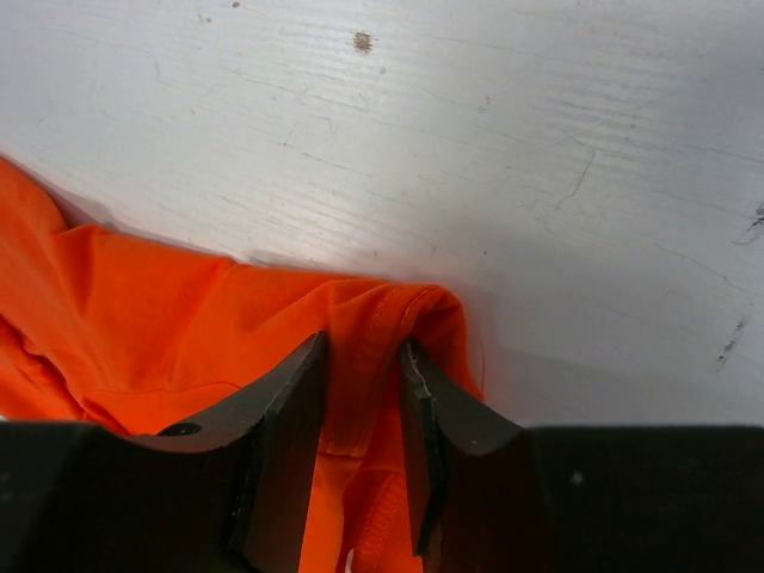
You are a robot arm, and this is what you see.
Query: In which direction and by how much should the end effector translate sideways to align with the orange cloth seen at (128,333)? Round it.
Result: Left 11 cm.
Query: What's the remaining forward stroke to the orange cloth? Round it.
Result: 4 cm.
